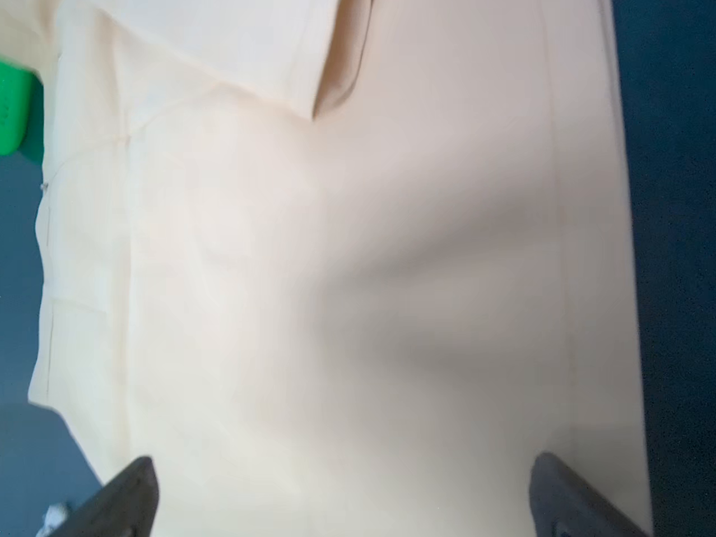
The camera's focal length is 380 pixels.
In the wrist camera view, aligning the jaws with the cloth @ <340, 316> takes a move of 0.2 cm right and 0.8 cm up.
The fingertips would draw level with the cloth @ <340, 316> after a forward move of 5.4 cm.
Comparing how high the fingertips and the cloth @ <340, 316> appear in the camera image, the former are lower.
